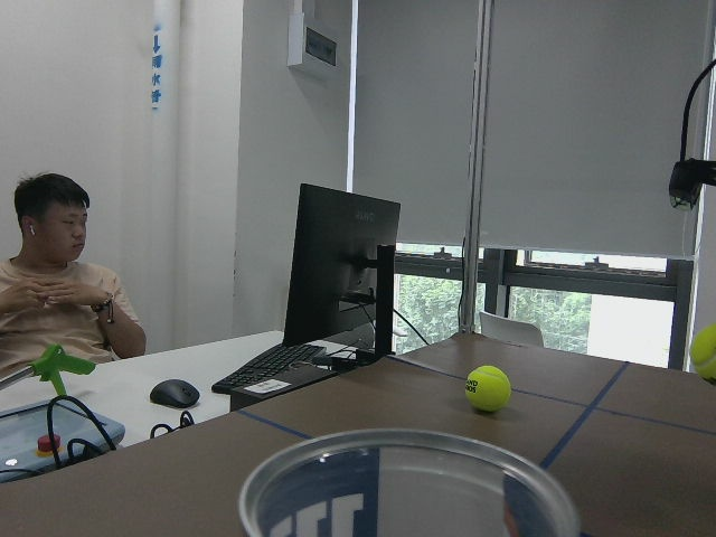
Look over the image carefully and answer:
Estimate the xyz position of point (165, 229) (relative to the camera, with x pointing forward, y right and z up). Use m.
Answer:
(2.474, -0.920, 0.195)

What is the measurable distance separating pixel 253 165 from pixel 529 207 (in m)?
1.326

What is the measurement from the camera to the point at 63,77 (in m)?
2.278

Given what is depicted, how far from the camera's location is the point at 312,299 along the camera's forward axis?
1.048 metres

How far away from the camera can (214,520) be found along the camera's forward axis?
468mm

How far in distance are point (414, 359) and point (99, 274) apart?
3.959 feet

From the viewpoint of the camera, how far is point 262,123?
242.2 centimetres

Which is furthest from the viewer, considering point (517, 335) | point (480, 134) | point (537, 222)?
point (537, 222)

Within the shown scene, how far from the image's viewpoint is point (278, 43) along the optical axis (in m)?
2.471

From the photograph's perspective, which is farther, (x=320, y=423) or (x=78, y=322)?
(x=78, y=322)

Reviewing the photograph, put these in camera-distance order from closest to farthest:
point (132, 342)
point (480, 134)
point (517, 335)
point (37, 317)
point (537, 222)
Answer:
point (480, 134)
point (37, 317)
point (132, 342)
point (517, 335)
point (537, 222)

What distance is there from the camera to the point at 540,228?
2.479m

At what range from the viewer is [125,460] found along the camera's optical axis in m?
0.573

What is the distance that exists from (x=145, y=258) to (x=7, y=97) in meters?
0.862

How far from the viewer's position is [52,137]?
2.264 meters

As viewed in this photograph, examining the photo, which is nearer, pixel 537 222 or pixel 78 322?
pixel 78 322

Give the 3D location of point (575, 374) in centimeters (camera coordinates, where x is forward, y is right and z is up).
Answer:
(102.4, 42.9, -20.4)

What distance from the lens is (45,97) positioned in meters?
2.228

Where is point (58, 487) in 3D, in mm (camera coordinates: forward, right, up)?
(510, -296, -214)

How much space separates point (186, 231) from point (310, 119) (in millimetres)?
857

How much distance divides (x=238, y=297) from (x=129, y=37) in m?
1.381

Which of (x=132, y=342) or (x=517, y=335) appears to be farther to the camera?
(x=517, y=335)

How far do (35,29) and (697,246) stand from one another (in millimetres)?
2915
